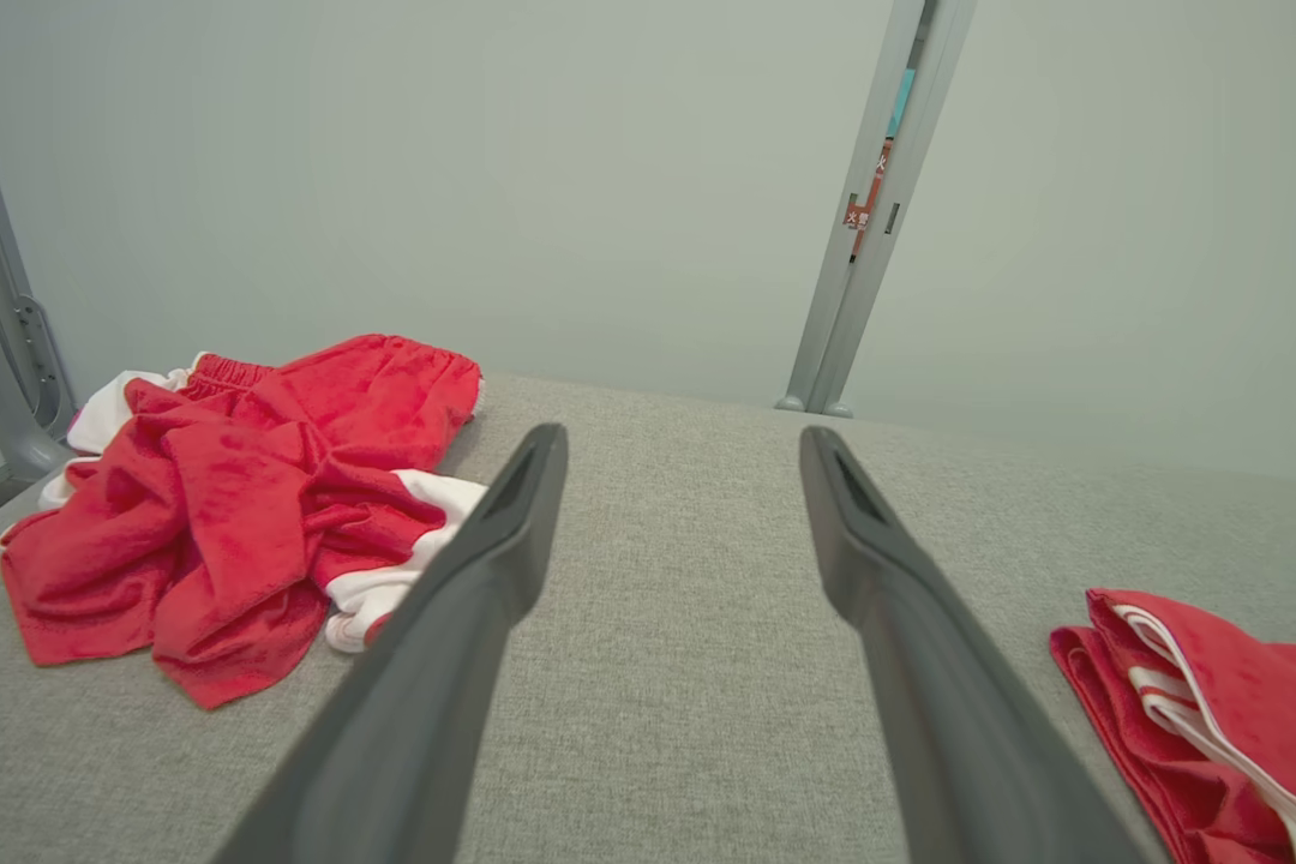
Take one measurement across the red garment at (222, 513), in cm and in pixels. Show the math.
Real size ≈ 21.0 cm
Endpoints: (70, 660), (405, 339)
Apparent size = √((405 - 70)² + (660 - 339)²) = 464 px
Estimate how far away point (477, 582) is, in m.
0.07
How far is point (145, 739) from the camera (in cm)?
18.2
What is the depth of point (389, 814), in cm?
5.2
